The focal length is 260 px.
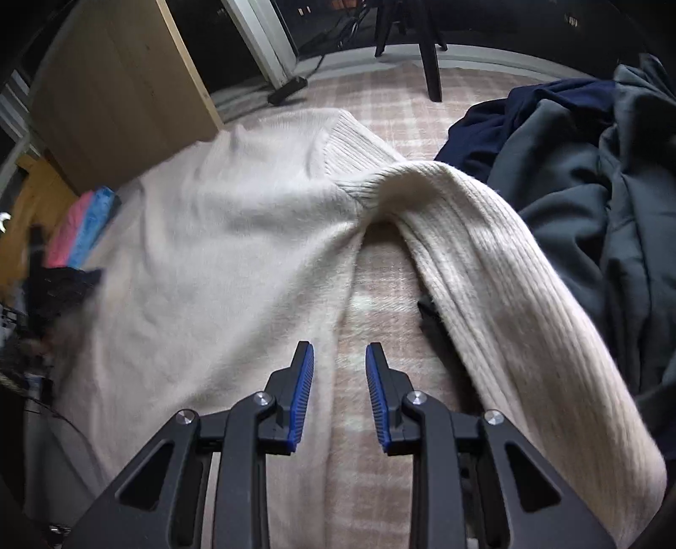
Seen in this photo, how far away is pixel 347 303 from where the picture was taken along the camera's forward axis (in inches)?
6.73

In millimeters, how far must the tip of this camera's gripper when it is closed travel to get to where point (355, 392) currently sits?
37

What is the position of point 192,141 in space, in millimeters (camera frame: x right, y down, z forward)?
(-229, -221, 316)

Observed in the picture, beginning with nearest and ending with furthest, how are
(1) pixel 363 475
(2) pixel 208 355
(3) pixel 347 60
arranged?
(1) pixel 363 475, (2) pixel 208 355, (3) pixel 347 60

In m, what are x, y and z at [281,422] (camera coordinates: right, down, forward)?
(-0.018, 0.043, 0.070)

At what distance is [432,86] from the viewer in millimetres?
228

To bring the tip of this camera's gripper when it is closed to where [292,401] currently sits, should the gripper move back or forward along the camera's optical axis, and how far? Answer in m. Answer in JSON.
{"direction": "back", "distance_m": 0.052}

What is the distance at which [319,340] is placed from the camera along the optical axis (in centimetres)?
16.4

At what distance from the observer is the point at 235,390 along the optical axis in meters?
0.163

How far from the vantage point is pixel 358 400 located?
14.6cm

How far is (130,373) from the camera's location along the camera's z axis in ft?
0.619

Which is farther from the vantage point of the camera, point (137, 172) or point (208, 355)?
point (137, 172)

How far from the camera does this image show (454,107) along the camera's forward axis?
0.222 m

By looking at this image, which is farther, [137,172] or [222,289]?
[137,172]

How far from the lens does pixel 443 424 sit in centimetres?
6.2

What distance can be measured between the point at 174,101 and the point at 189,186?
6.80 inches

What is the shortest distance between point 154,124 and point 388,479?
535mm

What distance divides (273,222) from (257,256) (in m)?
0.031

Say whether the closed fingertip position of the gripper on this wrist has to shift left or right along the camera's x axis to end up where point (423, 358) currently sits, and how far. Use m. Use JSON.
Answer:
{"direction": "right", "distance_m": 0.049}

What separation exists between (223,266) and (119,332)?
0.547ft

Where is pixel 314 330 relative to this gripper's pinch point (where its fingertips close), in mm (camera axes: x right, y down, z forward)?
(-17, -5, 39)

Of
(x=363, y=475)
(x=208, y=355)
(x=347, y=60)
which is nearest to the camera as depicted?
(x=363, y=475)

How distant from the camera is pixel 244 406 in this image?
7.1 centimetres

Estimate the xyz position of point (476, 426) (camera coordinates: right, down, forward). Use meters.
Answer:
(0.043, 0.046, 0.064)

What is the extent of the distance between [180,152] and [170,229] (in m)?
0.182

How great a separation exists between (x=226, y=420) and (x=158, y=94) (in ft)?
1.515
